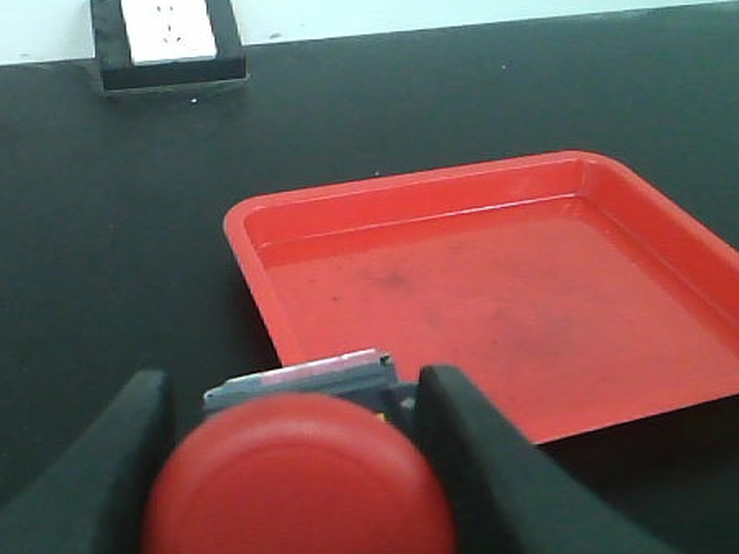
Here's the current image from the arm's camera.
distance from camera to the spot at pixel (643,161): 74.3 cm.
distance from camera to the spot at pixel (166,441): 10.5 cm.
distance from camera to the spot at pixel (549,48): 94.2 cm.
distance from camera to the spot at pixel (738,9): 109.2 cm.
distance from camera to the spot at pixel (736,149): 77.3 cm.
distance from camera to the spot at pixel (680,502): 44.6 cm.
